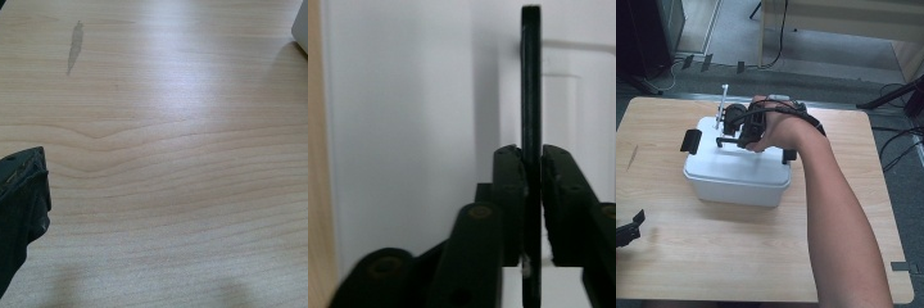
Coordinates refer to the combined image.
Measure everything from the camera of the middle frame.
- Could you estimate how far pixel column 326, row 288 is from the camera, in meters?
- 0.274m.
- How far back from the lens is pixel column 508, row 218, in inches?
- 3.0in.
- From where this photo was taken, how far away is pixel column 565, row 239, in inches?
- 3.0in.
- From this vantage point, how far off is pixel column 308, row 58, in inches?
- 10.2in.
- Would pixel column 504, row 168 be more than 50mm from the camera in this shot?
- Yes.
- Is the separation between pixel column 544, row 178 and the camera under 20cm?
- Yes.
